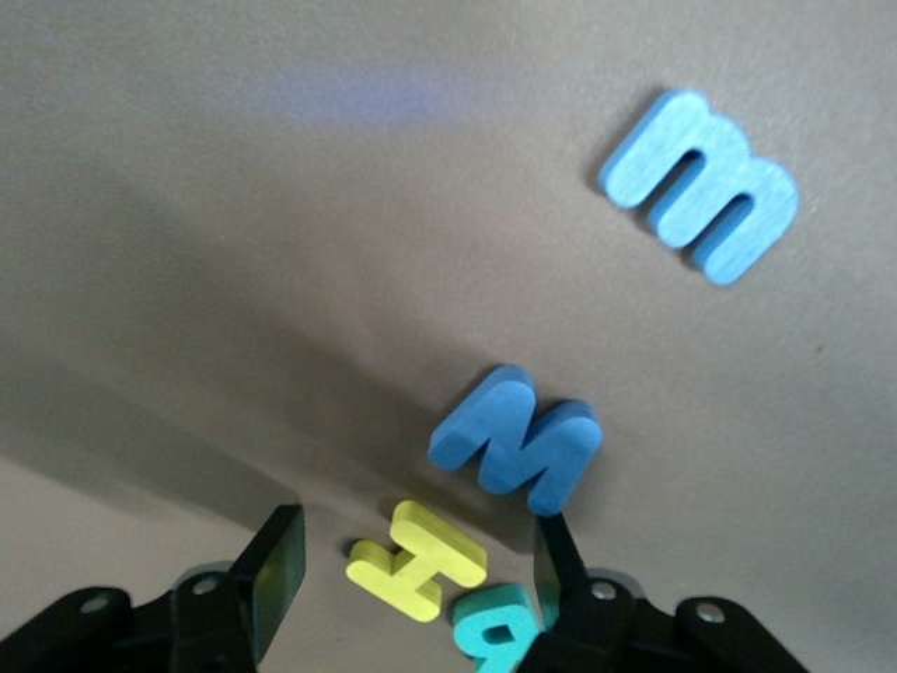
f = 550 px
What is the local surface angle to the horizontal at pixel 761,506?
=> 0 deg
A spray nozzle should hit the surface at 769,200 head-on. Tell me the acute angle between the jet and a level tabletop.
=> 90 deg
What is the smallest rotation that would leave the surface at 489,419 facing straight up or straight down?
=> 2 deg
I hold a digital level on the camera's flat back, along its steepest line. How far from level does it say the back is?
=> 24 deg
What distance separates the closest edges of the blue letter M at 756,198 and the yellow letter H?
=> 91 mm
